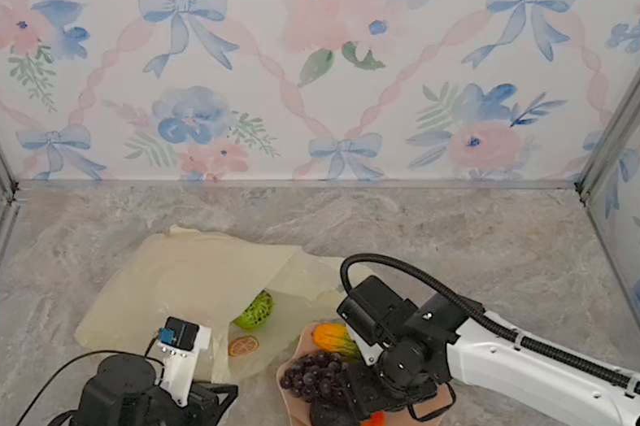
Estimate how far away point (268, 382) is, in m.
0.96
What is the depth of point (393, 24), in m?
1.02
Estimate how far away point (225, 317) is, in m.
0.80
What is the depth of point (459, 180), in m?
1.29
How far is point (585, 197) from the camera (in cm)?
127.7
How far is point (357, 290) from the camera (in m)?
0.69
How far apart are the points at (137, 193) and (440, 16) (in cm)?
65.5
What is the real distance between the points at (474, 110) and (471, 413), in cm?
56.5
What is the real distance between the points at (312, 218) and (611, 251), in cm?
59.7
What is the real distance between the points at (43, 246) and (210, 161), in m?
0.37
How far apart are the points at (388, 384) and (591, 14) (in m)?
0.73
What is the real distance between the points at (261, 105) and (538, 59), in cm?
49.8
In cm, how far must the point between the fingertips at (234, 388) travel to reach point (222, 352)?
4.7
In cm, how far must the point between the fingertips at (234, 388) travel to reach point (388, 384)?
18.9
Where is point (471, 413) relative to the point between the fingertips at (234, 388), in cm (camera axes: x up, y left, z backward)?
-8.0, -35.8, -17.8
